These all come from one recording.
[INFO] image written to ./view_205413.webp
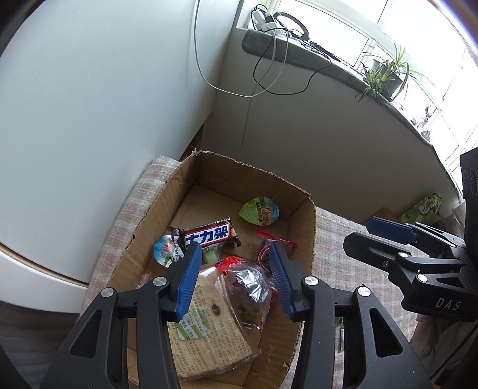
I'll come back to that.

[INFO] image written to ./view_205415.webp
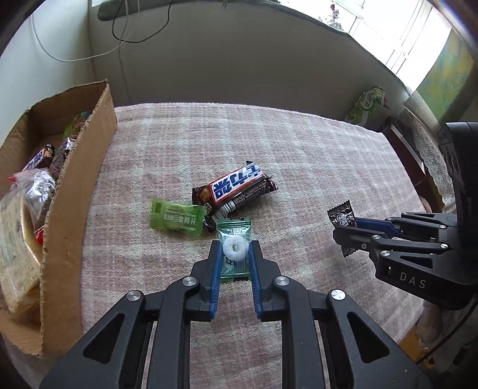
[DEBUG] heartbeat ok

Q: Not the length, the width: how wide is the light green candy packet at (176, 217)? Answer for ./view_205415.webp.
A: Approximately 0.023 meters
